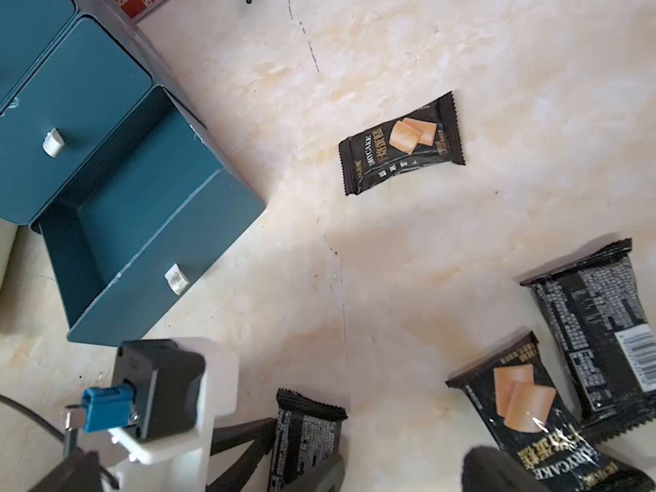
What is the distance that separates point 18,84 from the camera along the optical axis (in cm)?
27.1

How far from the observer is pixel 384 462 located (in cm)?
24.0

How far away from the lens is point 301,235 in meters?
0.317

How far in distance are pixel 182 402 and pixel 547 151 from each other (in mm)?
258

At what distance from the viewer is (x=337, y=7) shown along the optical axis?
0.388m

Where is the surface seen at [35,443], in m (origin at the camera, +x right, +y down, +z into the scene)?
(-0.293, 0.184, 0.346)

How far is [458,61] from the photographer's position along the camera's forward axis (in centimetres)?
31.9

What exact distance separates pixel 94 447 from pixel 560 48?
0.397m

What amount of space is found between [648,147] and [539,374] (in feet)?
0.463

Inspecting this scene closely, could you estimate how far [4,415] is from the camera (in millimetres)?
374

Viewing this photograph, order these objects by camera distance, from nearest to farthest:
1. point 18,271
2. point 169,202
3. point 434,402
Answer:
1. point 434,402
2. point 169,202
3. point 18,271

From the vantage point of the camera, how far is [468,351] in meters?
0.247

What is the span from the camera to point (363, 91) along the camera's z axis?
34.3 cm

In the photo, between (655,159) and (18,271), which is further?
(18,271)

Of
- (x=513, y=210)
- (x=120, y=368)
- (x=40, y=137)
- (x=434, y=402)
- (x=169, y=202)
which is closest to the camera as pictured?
(x=120, y=368)

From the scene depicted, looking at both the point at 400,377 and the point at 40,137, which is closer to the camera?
the point at 400,377

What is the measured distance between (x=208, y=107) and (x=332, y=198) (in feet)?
0.633

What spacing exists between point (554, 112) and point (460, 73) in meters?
0.072

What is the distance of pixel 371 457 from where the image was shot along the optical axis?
244mm

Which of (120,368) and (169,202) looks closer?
(120,368)

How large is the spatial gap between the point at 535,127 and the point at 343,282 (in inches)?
6.23

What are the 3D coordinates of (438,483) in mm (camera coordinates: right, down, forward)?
(61, 127, 228)

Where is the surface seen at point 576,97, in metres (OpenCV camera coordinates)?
(0.156, -0.088, 0.278)
